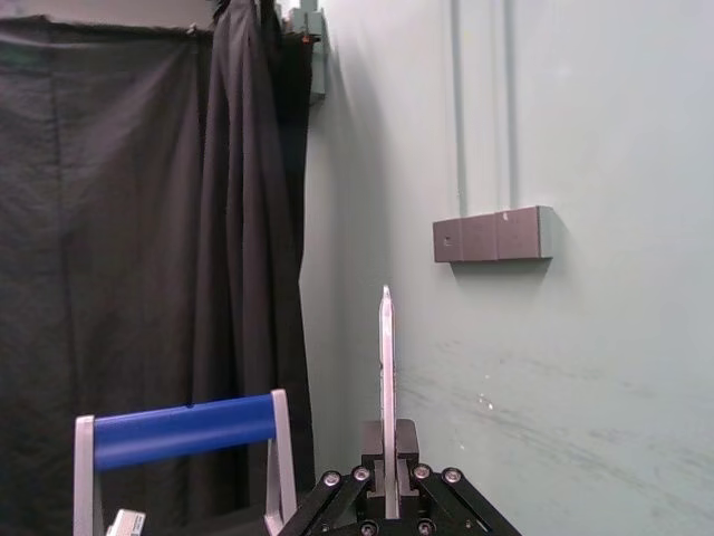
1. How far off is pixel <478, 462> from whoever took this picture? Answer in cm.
about 90.2 centimeters
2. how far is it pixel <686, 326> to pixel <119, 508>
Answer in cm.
about 137.6 centimeters
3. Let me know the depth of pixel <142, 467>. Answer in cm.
about 119.9 centimeters
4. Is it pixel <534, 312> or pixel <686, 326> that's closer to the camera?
pixel <686, 326>
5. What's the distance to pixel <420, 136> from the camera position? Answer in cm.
about 100.9 centimeters
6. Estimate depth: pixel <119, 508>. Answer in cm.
about 119.1 centimeters
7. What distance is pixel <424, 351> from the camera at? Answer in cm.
about 103.7 centimeters
